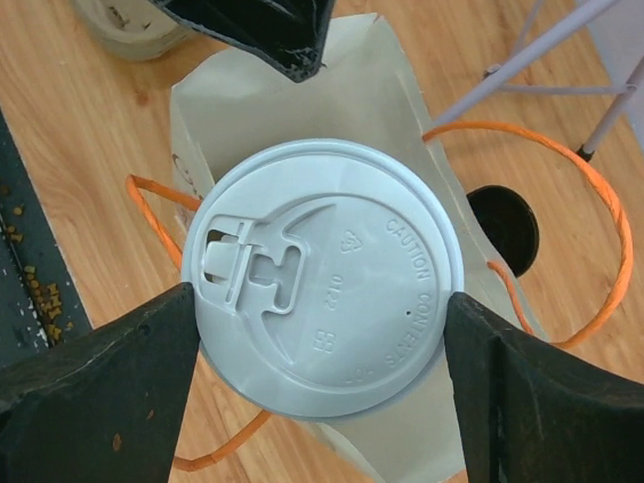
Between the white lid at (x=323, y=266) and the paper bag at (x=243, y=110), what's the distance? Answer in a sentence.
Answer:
The real-world distance between the white lid at (x=323, y=266) and the paper bag at (x=243, y=110) is approximately 15.2 cm.
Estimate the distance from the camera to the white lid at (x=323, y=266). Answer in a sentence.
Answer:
Along the camera's viewing axis, the white lid at (x=323, y=266) is 14.6 cm out.
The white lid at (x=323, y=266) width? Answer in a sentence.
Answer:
To fit around the white lid at (x=323, y=266), the fingers should spread 7.8 cm.
